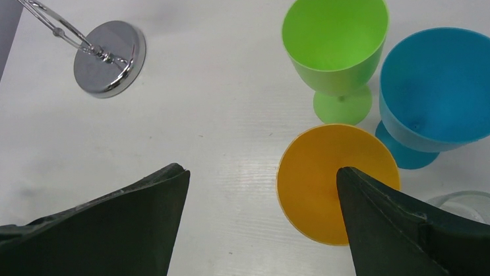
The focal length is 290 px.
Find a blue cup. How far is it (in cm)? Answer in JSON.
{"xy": [450, 96], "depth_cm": 25.0}
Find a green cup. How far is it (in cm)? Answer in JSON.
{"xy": [335, 26], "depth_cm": 26.6}
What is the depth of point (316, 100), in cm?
38.4
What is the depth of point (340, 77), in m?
0.224
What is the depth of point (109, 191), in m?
0.449
